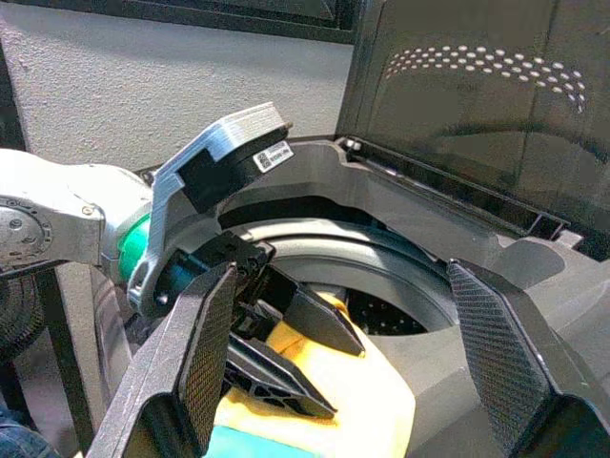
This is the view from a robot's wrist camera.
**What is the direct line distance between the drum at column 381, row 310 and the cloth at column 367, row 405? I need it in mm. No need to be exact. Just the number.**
484

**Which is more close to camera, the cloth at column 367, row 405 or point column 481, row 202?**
cloth at column 367, row 405

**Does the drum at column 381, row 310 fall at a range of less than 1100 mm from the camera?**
yes

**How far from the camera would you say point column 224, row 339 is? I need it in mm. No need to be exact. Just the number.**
95

